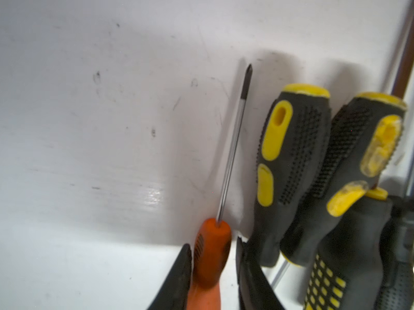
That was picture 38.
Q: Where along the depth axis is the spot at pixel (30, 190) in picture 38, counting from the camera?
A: 9.4 cm
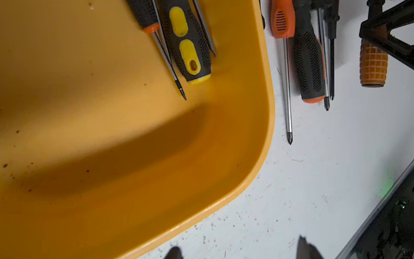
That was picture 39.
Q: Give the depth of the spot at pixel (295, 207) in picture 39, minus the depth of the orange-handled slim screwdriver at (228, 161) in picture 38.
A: 19.4 cm
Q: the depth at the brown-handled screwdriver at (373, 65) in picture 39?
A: 24.5 cm
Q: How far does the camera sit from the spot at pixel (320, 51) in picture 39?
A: 23.9 cm
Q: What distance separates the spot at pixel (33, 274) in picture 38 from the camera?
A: 10.8 cm
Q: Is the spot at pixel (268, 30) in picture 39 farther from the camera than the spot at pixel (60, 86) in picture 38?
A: yes
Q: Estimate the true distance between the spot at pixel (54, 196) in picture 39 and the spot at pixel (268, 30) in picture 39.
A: 20.0 cm
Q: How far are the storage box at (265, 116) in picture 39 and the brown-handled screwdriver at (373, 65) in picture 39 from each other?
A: 15.4 cm
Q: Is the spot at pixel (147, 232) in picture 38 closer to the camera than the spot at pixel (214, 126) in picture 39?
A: yes
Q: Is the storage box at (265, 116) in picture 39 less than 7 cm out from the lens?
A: no
